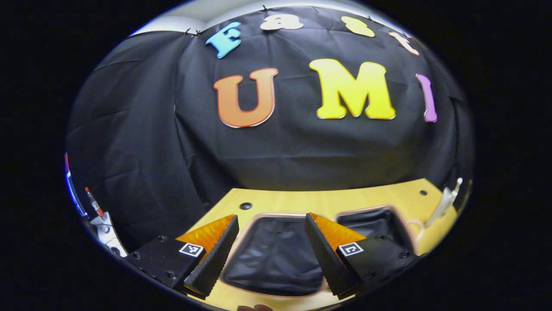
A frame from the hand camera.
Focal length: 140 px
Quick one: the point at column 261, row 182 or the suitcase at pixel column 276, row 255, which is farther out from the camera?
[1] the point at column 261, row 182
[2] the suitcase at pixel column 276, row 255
1
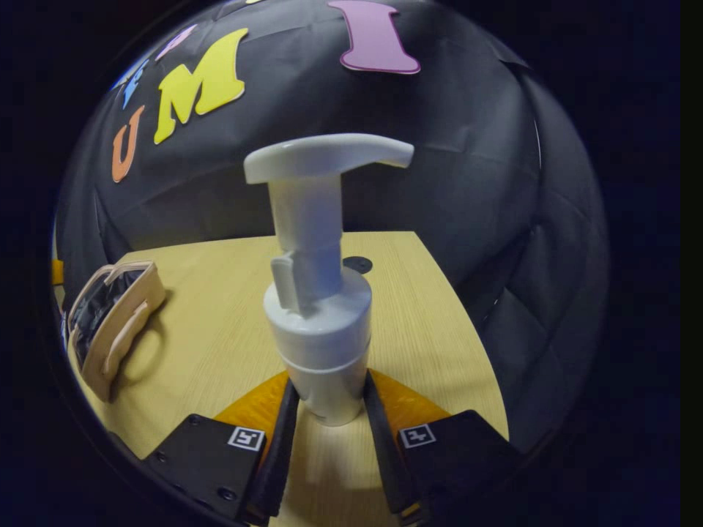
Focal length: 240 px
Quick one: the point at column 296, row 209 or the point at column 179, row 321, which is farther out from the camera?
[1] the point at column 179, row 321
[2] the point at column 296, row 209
1
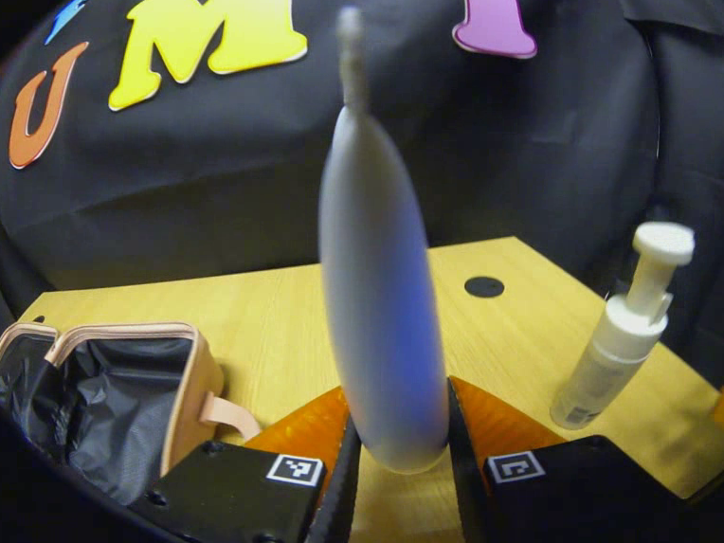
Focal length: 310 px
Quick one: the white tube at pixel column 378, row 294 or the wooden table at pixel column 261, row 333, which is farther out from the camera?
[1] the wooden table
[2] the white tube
1
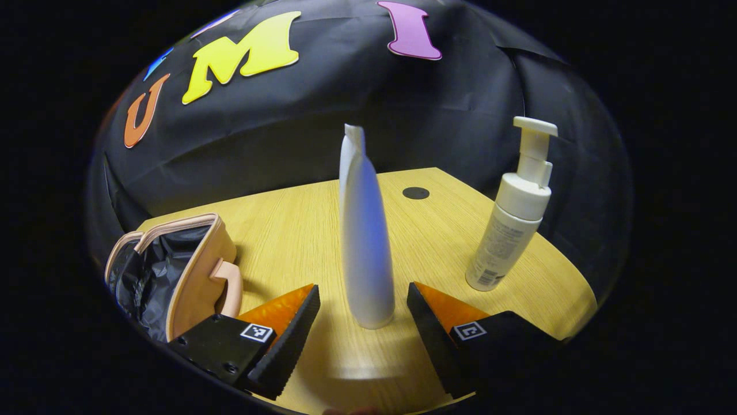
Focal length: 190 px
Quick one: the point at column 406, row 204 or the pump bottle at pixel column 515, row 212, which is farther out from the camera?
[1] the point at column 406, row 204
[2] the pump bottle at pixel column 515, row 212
1
